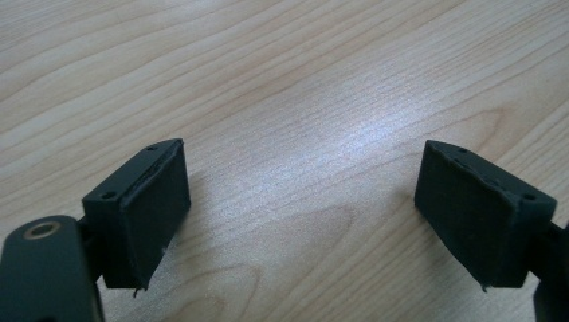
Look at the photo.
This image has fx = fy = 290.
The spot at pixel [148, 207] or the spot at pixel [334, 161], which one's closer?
The spot at pixel [148, 207].

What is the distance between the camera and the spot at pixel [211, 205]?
Approximately 10.7 cm.

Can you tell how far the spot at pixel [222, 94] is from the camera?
Approximately 12.6 cm.

